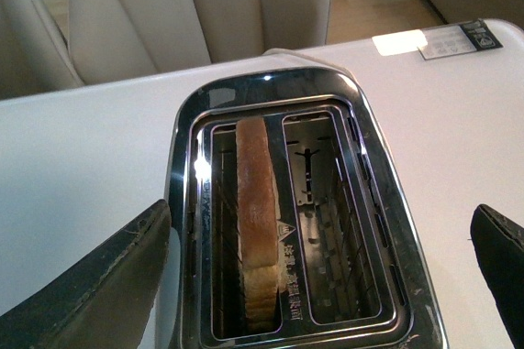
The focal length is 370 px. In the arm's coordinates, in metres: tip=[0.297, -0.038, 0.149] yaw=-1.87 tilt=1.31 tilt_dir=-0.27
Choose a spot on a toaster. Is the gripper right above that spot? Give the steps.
Toaster: at (386, 212)
Going straight down, the gripper lands at: (322, 340)
Offset right in the image ≈ 0.042 m
Offset up in the image ≈ 0.067 m
Image right, in the arm's axes = (cos(yaw), sin(yaw)) = (cos(-1.87), sin(-1.87)) = (-0.295, -0.956)
Image up, in the arm's axes = (-sin(yaw), cos(yaw)) = (0.956, -0.295)
Move = offset right × image right + offset up × image up = 0.042 × (-0.295, -0.956) + 0.067 × (0.956, -0.295) = (0.052, -0.060) m
New position = tip + move = (0.297, -0.038) + (0.052, -0.060) = (0.349, -0.098) m
Length of the move = √(0.052² + (-0.060)²) = 0.079 m
Lined up (within 0.02 m)? 0.079 ≥ 0.02, so no
